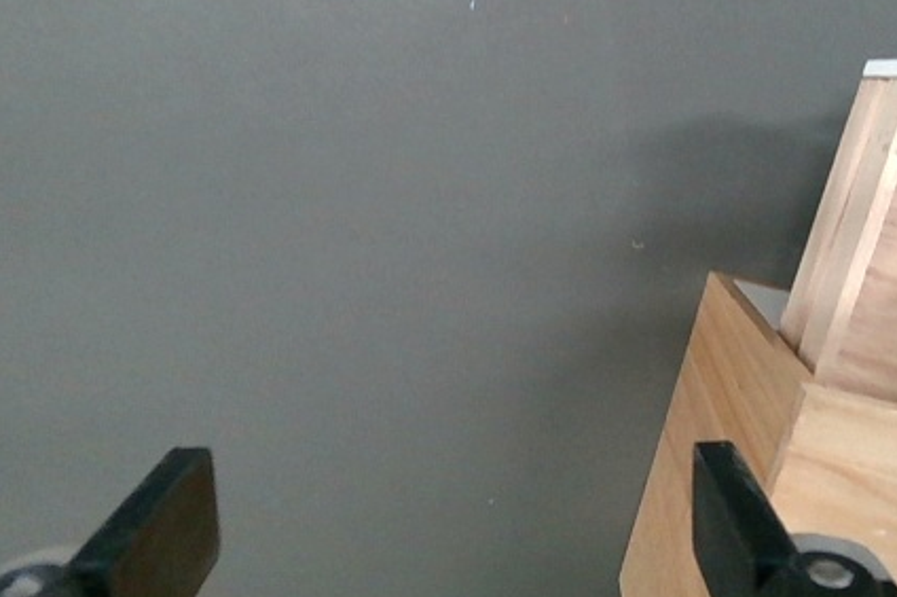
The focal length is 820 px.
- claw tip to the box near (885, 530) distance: 316 millimetres
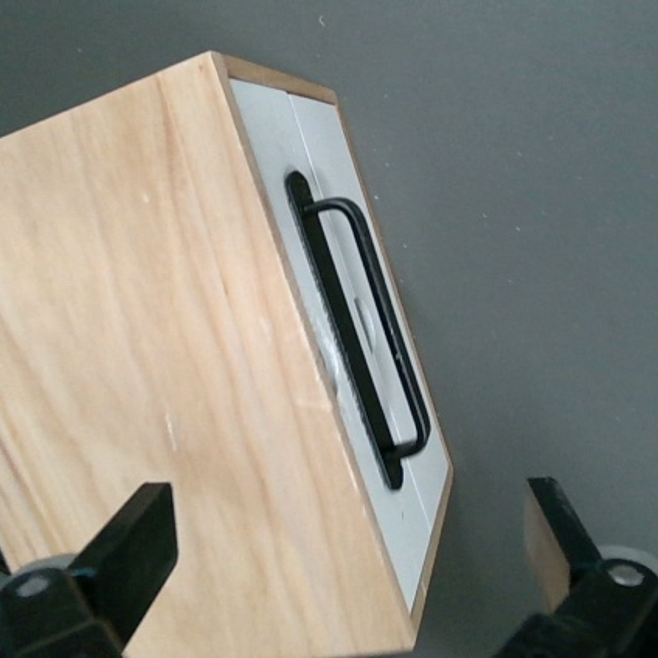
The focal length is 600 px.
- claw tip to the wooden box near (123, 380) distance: 228 millimetres
